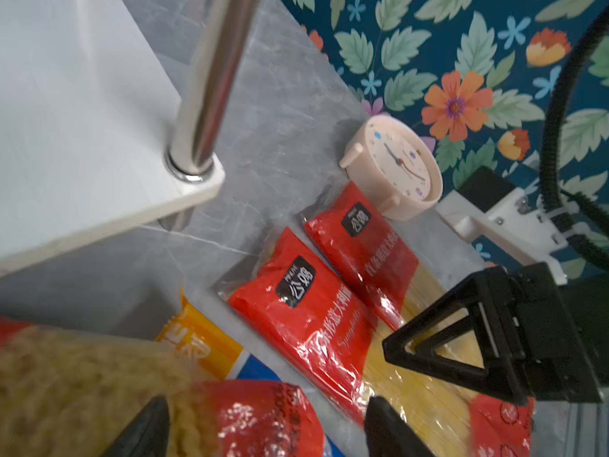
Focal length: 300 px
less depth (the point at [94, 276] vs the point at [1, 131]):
the point at [1, 131]
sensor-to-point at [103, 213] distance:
14.0 centimeters
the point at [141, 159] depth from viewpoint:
16.3 centimeters
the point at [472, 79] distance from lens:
44.0 centimeters
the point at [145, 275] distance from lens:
19.8 centimeters
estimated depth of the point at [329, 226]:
28.1 centimeters
